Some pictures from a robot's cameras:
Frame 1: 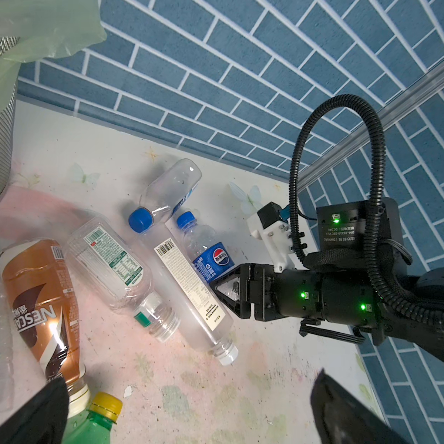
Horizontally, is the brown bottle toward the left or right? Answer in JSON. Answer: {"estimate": "left"}
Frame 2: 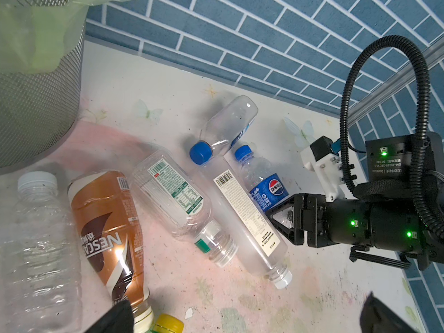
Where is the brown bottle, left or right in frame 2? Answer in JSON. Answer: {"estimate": "left"}
